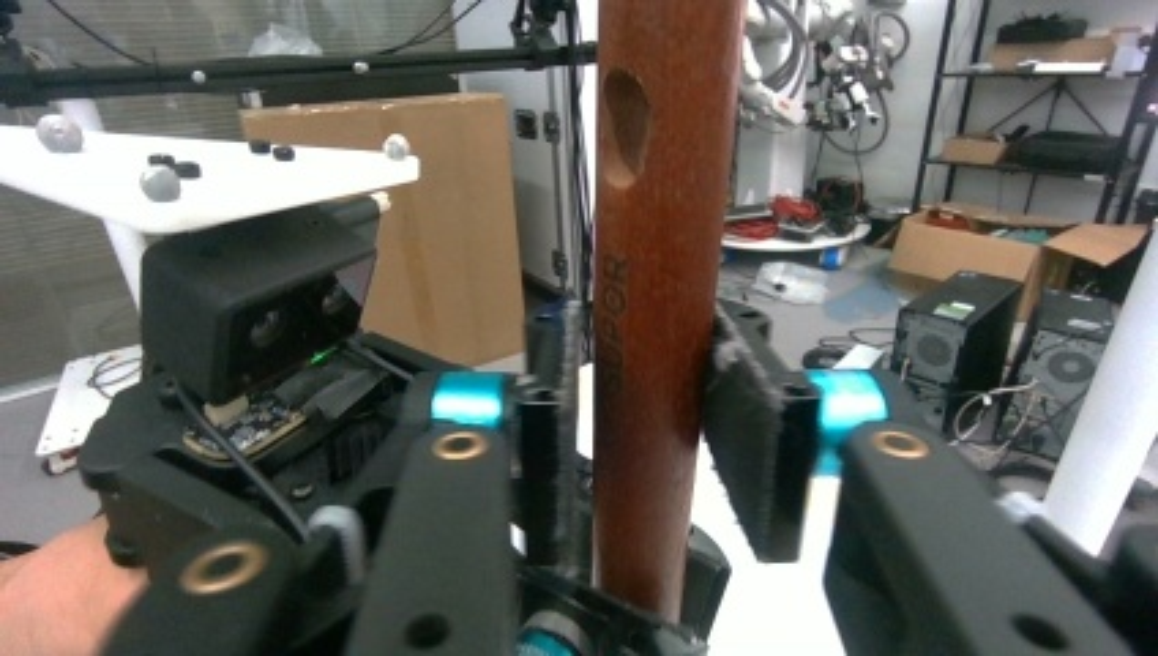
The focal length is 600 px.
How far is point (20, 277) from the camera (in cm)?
198.1
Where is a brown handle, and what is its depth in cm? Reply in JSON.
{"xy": [670, 42], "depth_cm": 7.0}
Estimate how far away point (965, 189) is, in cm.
274.4
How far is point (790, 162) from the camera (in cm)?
282.8
